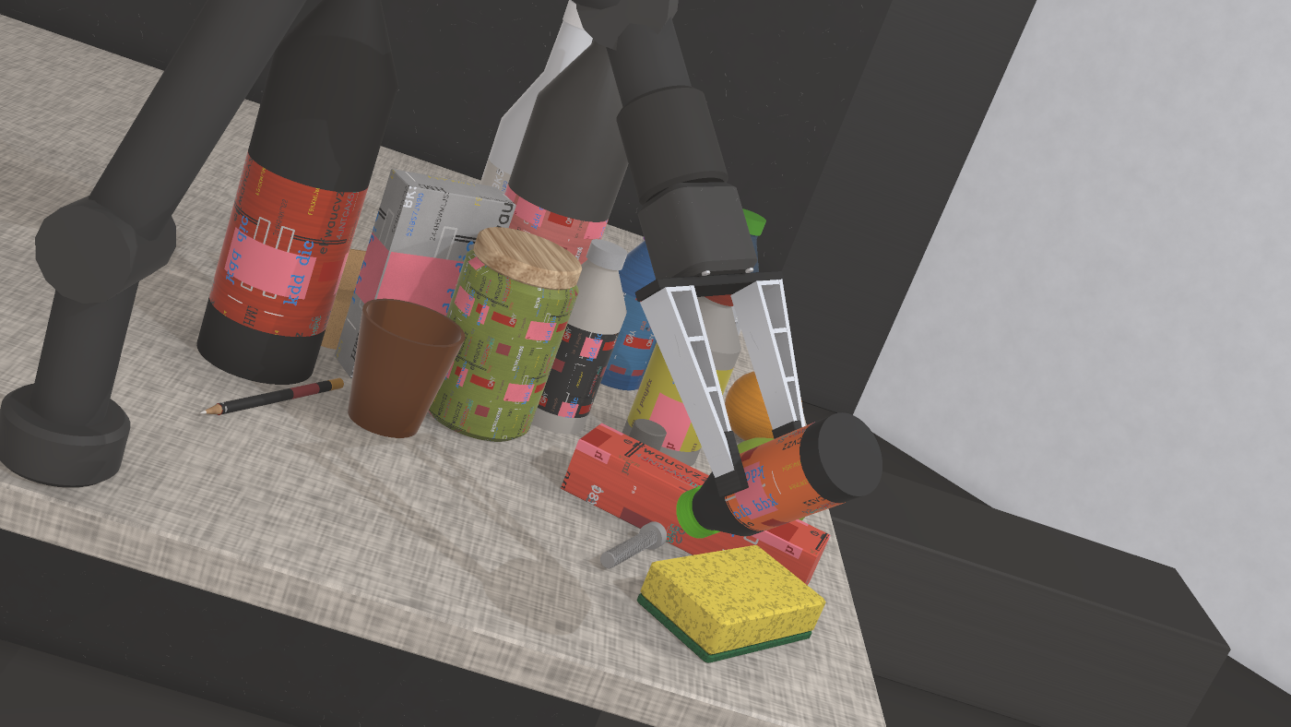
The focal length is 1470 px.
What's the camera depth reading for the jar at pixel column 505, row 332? 1082 mm
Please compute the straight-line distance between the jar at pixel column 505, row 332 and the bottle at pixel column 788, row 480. 351 mm
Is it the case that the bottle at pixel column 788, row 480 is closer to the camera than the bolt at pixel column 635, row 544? yes
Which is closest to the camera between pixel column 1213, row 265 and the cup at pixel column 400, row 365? the cup at pixel column 400, row 365
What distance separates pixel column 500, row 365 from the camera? 1092 mm
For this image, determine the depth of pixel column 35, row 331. 1028 mm
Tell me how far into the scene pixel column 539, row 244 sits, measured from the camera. 1123 mm
